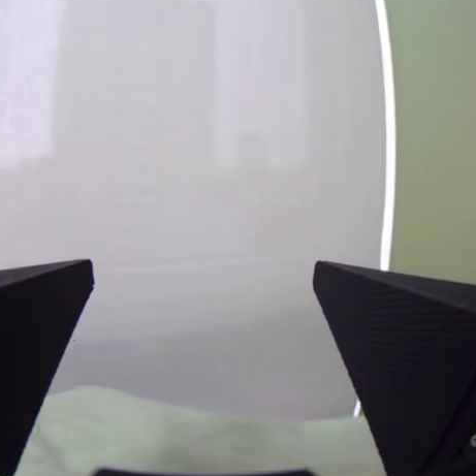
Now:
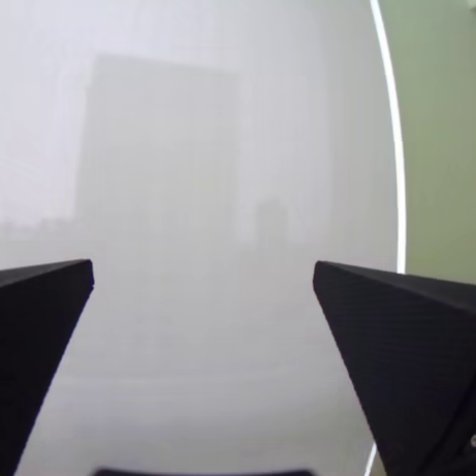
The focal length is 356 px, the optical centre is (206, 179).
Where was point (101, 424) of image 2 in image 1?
hidden
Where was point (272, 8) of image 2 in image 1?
out of view
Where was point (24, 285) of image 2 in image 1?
on the gripper
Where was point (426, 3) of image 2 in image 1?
out of view
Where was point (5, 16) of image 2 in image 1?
out of view
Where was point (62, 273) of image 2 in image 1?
on the gripper
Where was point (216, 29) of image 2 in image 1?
out of view
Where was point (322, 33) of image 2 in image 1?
out of view
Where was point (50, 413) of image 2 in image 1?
out of view
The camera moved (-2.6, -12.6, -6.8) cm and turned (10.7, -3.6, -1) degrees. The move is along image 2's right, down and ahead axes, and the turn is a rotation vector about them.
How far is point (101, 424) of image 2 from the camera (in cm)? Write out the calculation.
Same point in image 1: hidden, so can't triangulate
Estimated depth ≈ 39.4 cm
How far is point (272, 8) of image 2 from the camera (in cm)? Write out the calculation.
Same point in image 1: out of view, so can't triangulate
Estimated depth ≈ 60.0 cm
